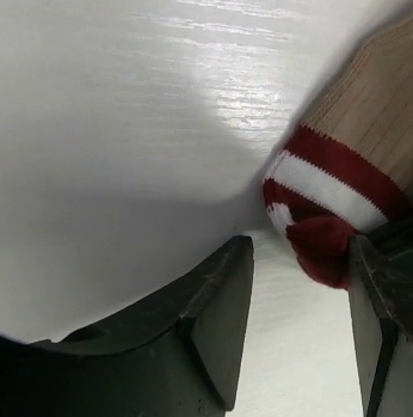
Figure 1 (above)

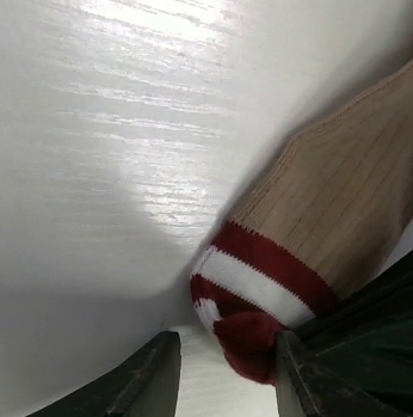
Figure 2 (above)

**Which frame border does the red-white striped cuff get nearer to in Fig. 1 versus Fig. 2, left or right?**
right

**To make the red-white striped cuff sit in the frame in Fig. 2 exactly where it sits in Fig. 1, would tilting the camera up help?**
no

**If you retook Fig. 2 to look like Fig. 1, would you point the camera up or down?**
down

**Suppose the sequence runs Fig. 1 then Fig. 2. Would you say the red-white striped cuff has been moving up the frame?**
no

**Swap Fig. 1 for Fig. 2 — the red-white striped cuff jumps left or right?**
left

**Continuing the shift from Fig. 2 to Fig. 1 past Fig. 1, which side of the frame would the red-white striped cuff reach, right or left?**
right

